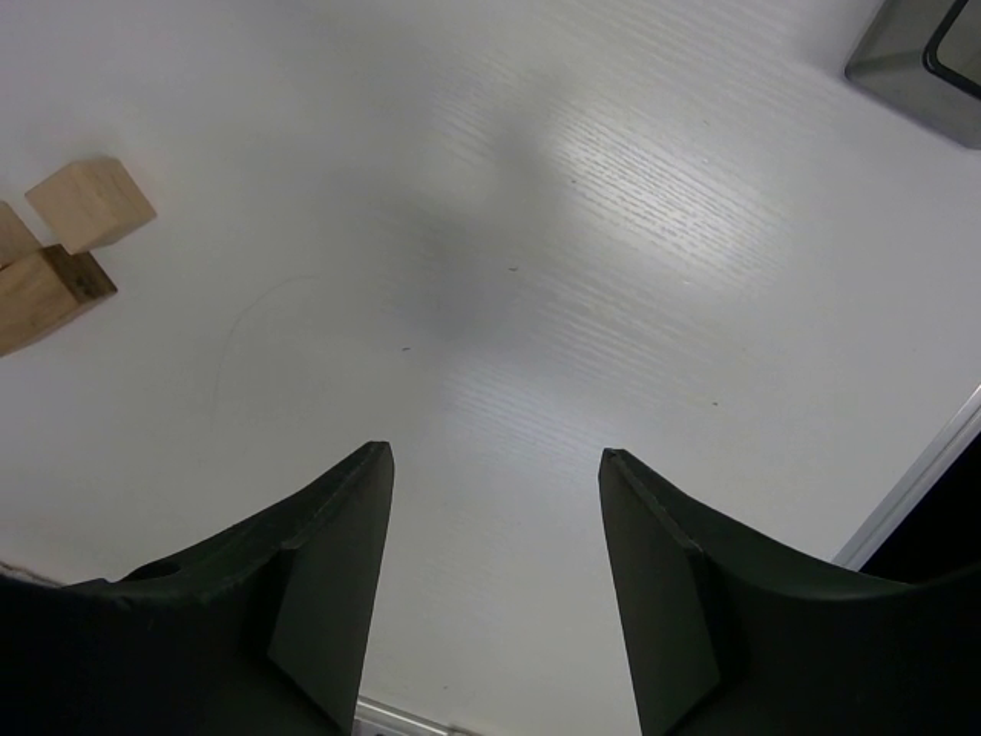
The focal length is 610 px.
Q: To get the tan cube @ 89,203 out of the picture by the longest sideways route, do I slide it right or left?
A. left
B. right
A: B. right
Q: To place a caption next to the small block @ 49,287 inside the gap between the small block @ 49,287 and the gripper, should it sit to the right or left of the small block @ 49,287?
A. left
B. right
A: B. right
